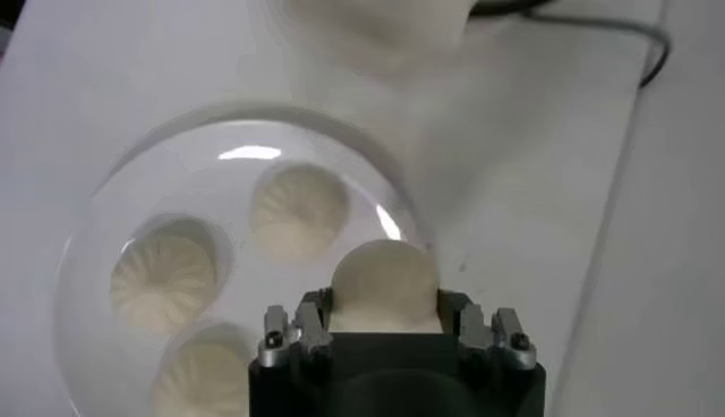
Do you know how wide the dough at (162, 277) is?
3.6in
Report the depth value at the dough at (162, 277).
13.6in
Distance between the dough at (162, 277) and the plate at (179, 190) please
3.2in
